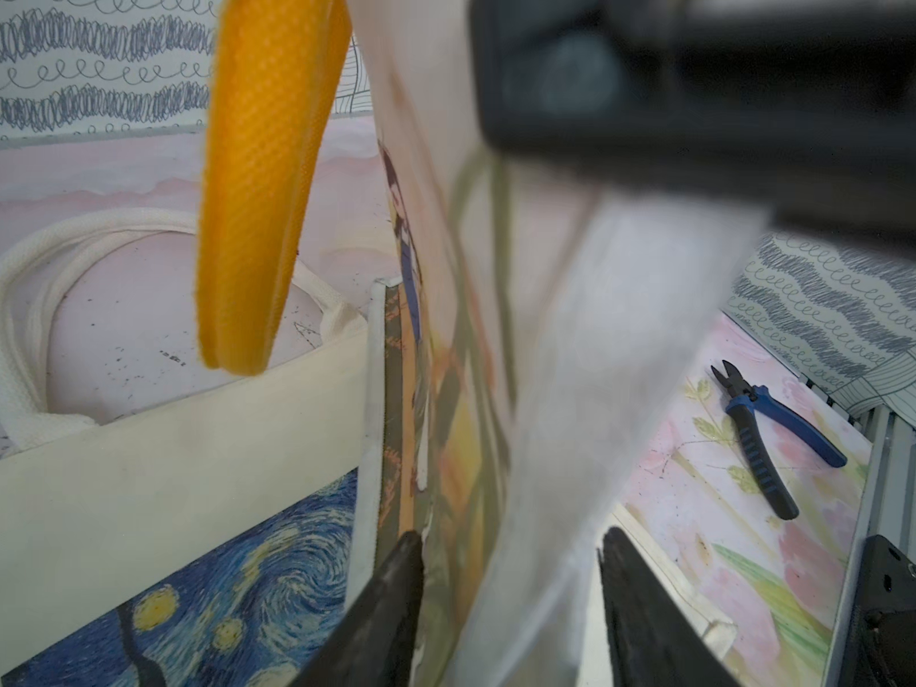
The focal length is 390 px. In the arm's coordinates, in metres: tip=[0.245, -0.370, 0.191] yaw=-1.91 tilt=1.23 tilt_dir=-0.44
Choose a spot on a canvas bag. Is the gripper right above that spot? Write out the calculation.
Canvas bag: pixel (106, 504)
Where the gripper would land: (424, 642)
Gap right in the image ≈ -0.185 m
Gap up in the image ≈ 0.051 m
Image right, in the arm's axes = (cos(yaw), sin(yaw)) = (cos(-1.91), sin(-1.91)) = (-0.333, -0.943)
Image up, in the arm's axes = (-sin(yaw), cos(yaw)) = (0.943, -0.333)
Move = gap right × image right + gap up × image up = -0.185 × (-0.333, -0.943) + 0.051 × (0.943, -0.333) = (0.110, 0.157) m
Target = tip + move = (0.245, -0.370) + (0.110, 0.157) = (0.355, -0.213) m
Length of the move = √(0.110² + 0.157²) = 0.192 m
Lined up (within 0.02 m)? 0.192 ≥ 0.02, so no
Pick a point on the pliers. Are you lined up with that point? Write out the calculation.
Pliers: pixel (751, 397)
Where the gripper would land: (424, 642)
Gap right in the image ≈ 0.309 m
Gap up in the image ≈ 0.202 m
Image right, in the arm's axes = (cos(yaw), sin(yaw)) = (cos(-1.91), sin(-1.91)) = (-0.333, -0.943)
Image up, in the arm's axes = (-sin(yaw), cos(yaw)) = (0.943, -0.333)
Move = gap right × image right + gap up × image up = 0.309 × (-0.333, -0.943) + 0.202 × (0.943, -0.333) = (0.088, -0.359) m
Target = tip + move = (0.245, -0.370) + (0.088, -0.359) = (0.333, -0.729) m
Length of the move = √(0.088² + (-0.359)²) = 0.370 m
Lined up (within 0.02 m)? 0.370 ≥ 0.02, so no
